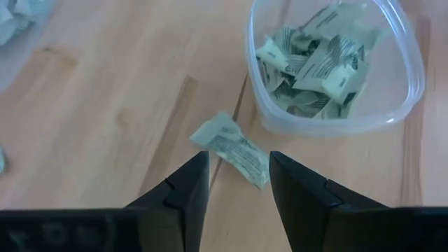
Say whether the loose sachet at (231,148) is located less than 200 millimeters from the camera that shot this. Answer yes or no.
yes
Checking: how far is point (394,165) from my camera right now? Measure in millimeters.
about 153 millimeters
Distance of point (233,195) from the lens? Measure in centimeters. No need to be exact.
about 15 centimeters
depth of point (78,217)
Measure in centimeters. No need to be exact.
about 4 centimeters
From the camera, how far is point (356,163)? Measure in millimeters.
about 154 millimeters
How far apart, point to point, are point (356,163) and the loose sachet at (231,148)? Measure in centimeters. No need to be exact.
about 9 centimeters
